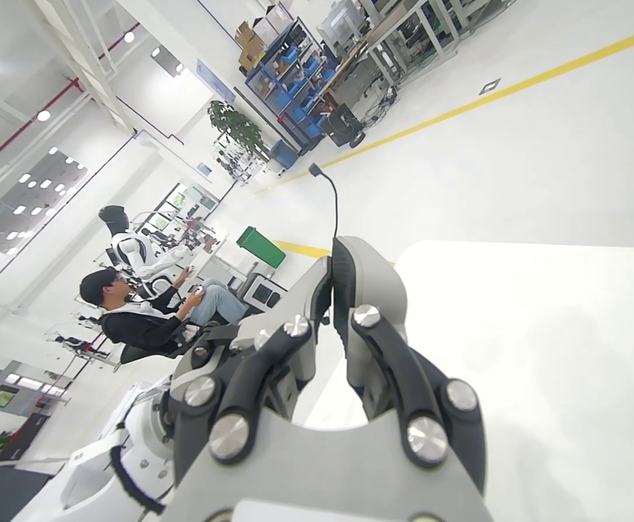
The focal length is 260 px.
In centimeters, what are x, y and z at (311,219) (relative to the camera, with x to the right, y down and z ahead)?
(-4.9, -48.0, 295.9)

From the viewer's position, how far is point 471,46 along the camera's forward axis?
2.497 metres

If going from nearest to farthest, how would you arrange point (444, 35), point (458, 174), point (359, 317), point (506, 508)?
point (359, 317) < point (506, 508) < point (458, 174) < point (444, 35)

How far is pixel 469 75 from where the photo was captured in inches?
86.91

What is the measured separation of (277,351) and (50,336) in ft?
25.123

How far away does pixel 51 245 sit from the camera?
218.89 inches

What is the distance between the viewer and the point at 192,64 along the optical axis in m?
4.298

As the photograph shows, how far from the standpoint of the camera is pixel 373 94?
12.646ft

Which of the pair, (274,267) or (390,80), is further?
(390,80)

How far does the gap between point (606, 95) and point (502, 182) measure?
56.9 centimetres

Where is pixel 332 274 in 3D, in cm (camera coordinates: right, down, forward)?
(0.7, 0.6, 11.4)

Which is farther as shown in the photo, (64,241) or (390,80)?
(64,241)

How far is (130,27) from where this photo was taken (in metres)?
5.322

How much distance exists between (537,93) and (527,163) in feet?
2.046

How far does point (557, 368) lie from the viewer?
252 millimetres

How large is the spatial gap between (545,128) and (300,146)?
14.292 feet

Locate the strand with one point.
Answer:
(335,204)

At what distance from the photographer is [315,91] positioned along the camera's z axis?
4290 millimetres
